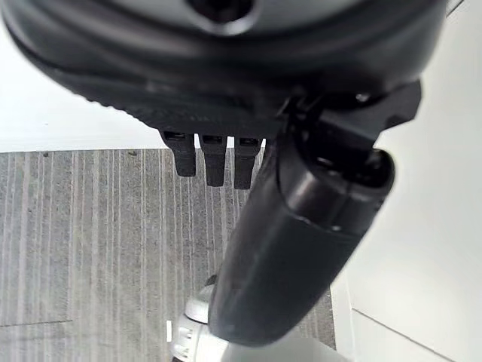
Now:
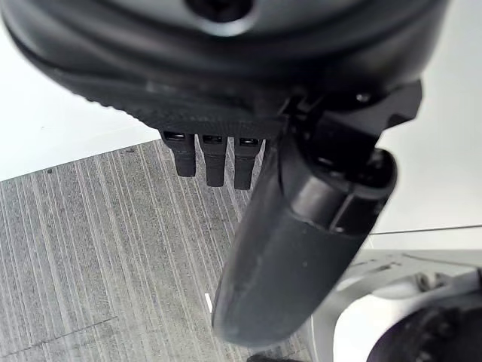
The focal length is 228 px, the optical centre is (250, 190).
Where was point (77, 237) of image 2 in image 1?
[54, 229]
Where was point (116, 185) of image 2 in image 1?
[108, 185]
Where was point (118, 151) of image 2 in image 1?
[120, 151]
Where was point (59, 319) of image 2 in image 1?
[15, 307]
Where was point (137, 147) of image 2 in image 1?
[140, 151]
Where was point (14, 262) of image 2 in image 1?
out of view
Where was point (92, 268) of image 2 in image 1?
[61, 264]
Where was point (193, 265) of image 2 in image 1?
[163, 288]
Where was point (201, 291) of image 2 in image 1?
[164, 317]
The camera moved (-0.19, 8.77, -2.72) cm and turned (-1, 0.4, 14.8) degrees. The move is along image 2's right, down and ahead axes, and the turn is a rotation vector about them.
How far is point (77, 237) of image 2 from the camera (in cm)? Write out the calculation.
Same point in image 1: (54, 229)
Lens distortion: small
With the camera's turn undone = (54, 229) rotated by (1, -0.4, -14.8) degrees = (68, 274)
Parallax in y = 274 - 237 = 37 px
Pixels from centre = 274 - 190 = 84 px
Depth = (focal length · move down - pixels from centre · move ahead) / parallax = (228 · 8.77 - 84 · (-2.72)) / 37 = (1999.56 - (-228.48)) / 37 = 2228.04 / 37 = 60.2 cm
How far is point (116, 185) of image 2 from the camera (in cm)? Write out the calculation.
Same point in image 1: (108, 185)
Lens distortion: small
With the camera's turn undone = (108, 185) rotated by (1, -0.4, -14.8) degrees = (109, 218)
Parallax in y = 218 - 185 = 33 px
Pixels from centre = 218 - 190 = 28 px
Depth = (focal length · move down - pixels from centre · move ahead) / parallax = (228 · 8.77 - 28 · (-2.72)) / 33 = (1999.56 - (-76.16)) / 33 = 2075.72 / 33 = 62.9 cm
